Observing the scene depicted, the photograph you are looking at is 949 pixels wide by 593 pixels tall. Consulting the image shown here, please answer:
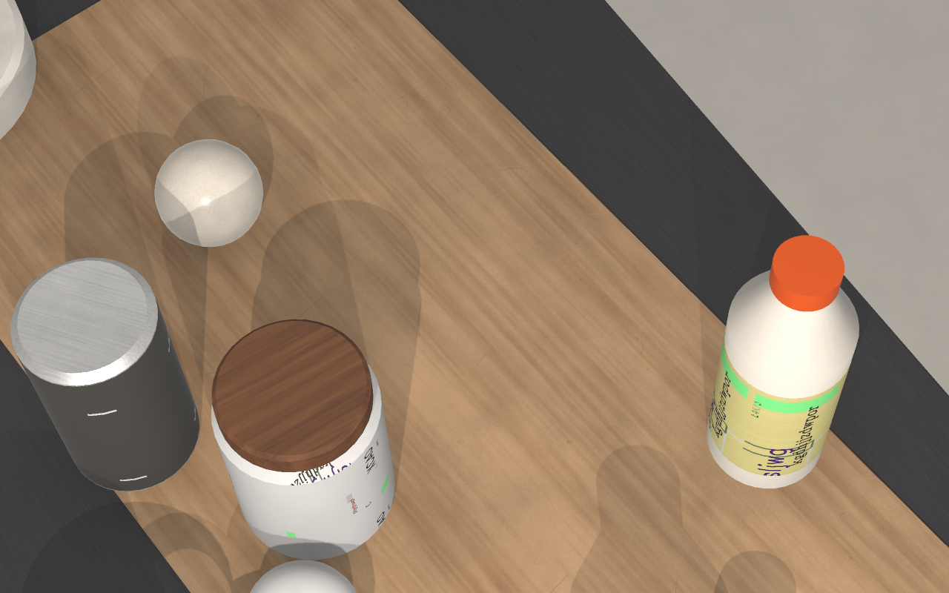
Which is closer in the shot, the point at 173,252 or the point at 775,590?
the point at 775,590

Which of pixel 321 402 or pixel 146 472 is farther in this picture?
pixel 146 472

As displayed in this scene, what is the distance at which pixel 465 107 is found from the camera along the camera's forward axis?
0.987 m

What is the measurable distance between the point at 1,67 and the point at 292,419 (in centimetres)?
32.5

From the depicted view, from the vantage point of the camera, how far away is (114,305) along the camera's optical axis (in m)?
0.787

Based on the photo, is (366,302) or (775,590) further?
(366,302)

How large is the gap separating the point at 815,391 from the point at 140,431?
31.1 centimetres

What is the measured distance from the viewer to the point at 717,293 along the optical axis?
0.924m

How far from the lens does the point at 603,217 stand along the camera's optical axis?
94.7 centimetres

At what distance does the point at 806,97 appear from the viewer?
2.087m

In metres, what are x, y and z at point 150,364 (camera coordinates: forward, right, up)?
(0.791, -0.146, -0.031)

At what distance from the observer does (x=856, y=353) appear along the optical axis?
0.903 meters

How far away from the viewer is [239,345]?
2.574 feet

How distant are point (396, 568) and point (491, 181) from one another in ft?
0.751

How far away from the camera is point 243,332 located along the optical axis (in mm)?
918

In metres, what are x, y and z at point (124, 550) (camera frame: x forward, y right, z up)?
(0.861, -0.171, -0.124)

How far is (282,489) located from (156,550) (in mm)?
117

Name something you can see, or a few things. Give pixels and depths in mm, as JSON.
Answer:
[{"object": "can", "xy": [107, 372], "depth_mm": 772}, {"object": "ball", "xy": [208, 193], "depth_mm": 901}]
